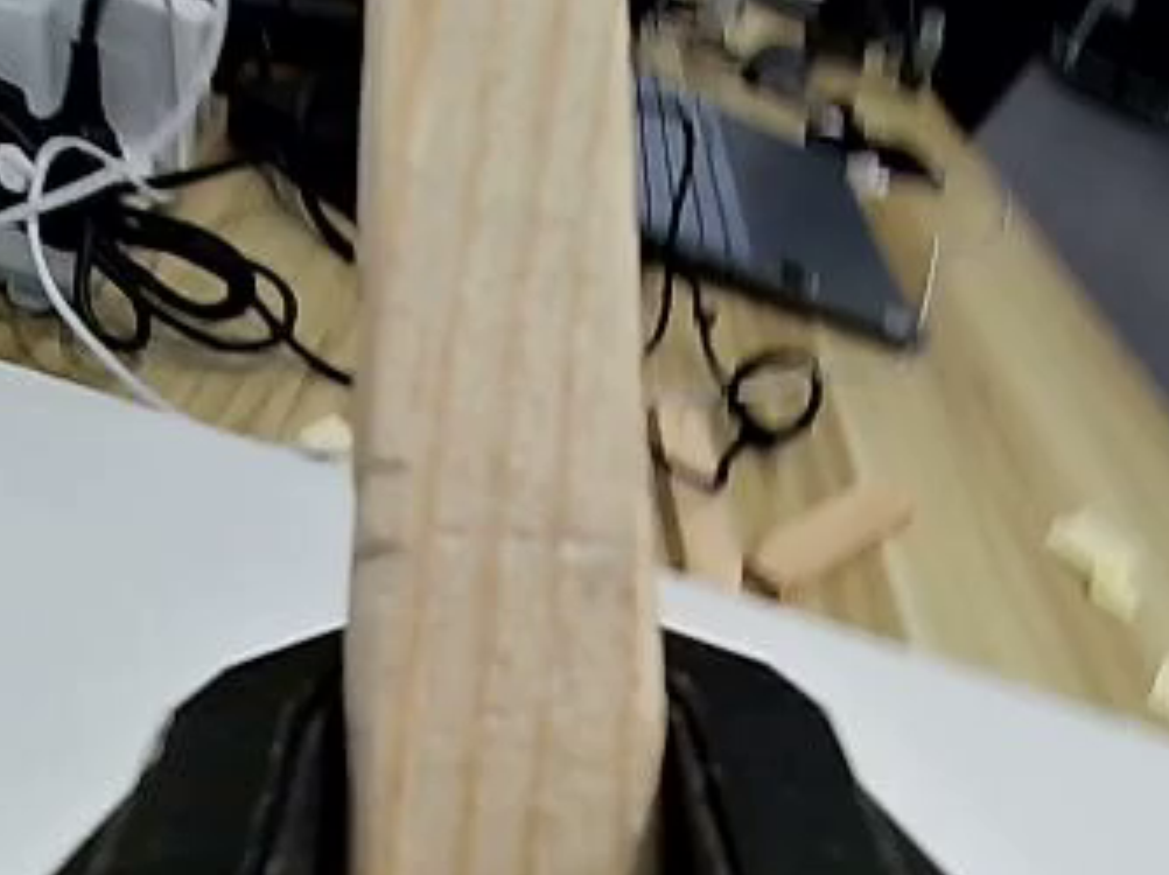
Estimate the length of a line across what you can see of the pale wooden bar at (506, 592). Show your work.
True size ≈ 2.2 cm
Edge pixels: (352, 591), (656, 593)
Size in pixels = √((656 - 352)² + (593 - 591)²) = 304 px
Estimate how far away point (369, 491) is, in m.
0.079
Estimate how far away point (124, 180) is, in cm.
41.7
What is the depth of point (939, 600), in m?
0.487
